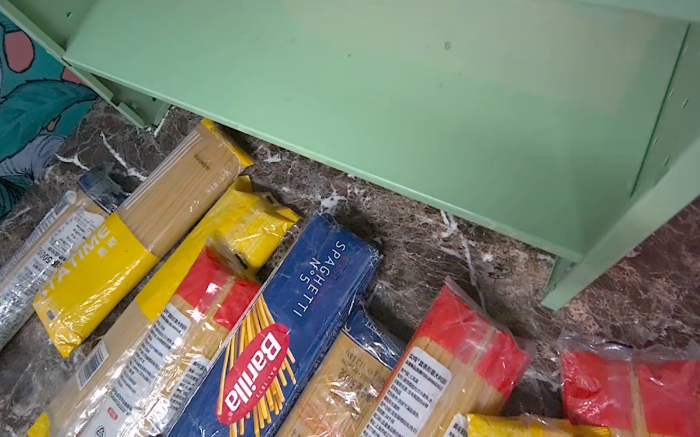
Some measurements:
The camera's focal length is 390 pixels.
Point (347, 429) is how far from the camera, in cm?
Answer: 29.9
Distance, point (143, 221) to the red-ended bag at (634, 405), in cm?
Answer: 45.6
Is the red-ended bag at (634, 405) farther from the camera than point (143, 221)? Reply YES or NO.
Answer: NO.
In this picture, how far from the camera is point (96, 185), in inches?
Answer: 18.2
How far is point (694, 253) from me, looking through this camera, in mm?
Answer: 303
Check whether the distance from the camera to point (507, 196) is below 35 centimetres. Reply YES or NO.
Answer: YES.
